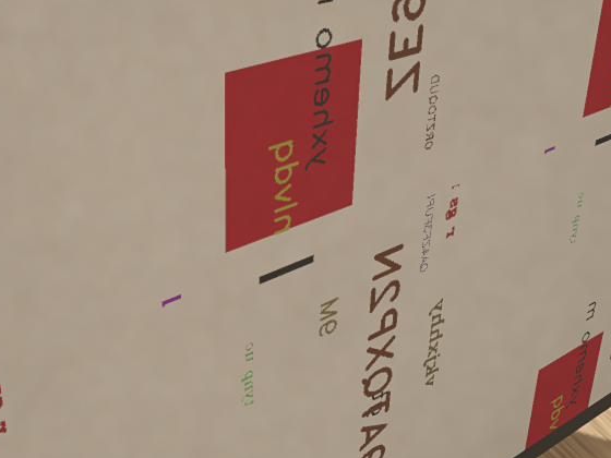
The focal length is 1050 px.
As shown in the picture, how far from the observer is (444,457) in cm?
40.2

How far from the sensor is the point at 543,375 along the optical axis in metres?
0.43

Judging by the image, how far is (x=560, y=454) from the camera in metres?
0.59

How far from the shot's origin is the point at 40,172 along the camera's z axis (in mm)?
231

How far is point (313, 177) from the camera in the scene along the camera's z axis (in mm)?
291

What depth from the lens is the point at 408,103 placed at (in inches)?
12.07

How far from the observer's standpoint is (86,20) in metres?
0.23

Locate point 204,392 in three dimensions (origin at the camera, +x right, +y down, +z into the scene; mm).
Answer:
(-28, 46, 294)

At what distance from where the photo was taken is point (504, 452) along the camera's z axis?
0.43 metres

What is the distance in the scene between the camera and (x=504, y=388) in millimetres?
413
